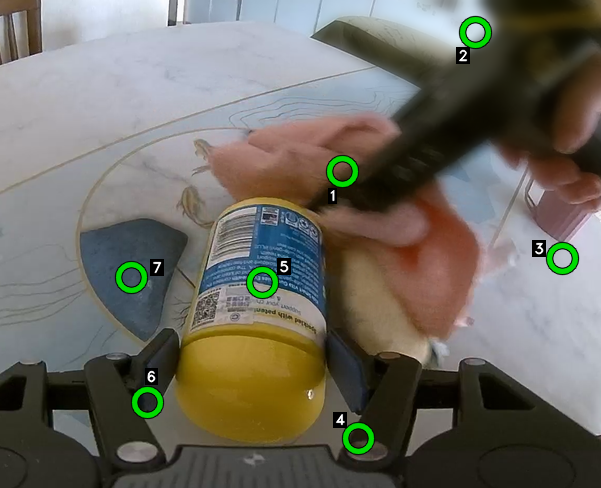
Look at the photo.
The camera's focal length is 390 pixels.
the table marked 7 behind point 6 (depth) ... 121 mm.
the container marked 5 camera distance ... 146 mm.
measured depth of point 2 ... 1703 mm.
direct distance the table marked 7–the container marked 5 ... 112 mm.
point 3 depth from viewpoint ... 348 mm.
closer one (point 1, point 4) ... Point 4.
